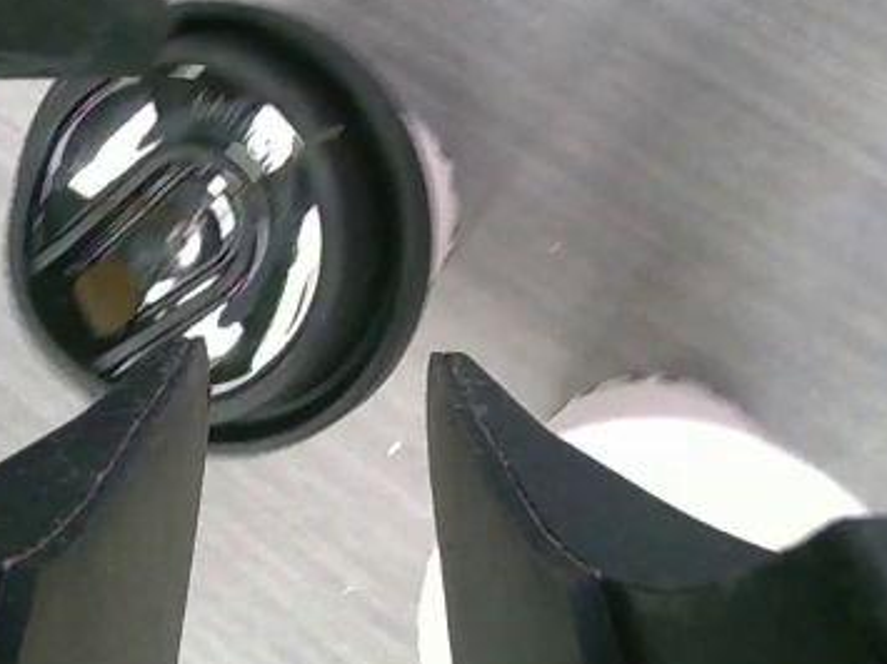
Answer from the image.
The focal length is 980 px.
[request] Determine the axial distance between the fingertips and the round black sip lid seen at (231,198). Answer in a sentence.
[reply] The approach depth from the fingertips to the round black sip lid seen at (231,198) is about 37 millimetres.
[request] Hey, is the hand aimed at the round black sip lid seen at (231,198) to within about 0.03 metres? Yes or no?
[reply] Yes.
